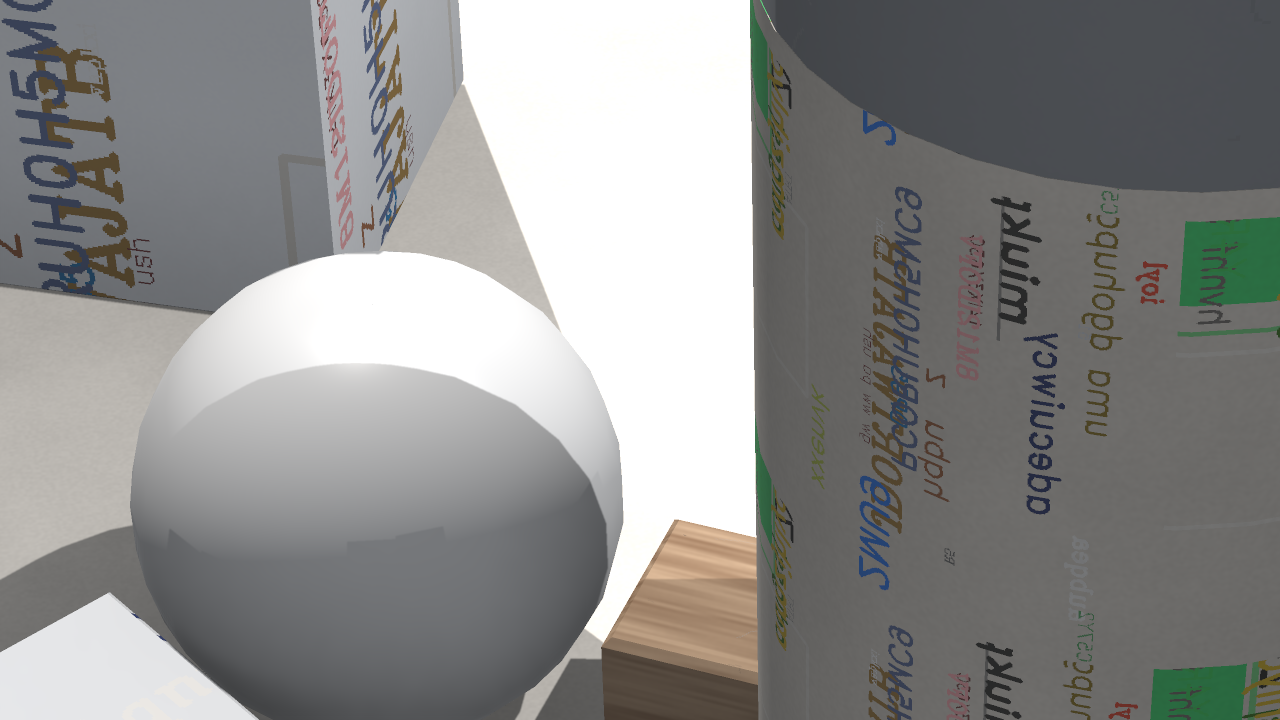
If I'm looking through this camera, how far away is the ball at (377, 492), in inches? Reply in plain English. I'd say 20.3in.
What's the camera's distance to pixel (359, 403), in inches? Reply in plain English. About 20.4in.
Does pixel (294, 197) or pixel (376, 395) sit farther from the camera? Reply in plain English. That's pixel (294, 197).
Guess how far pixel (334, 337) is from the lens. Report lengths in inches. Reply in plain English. Looks like 20.6in.
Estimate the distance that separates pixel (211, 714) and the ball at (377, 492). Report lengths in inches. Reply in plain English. It comes to 1.5in.
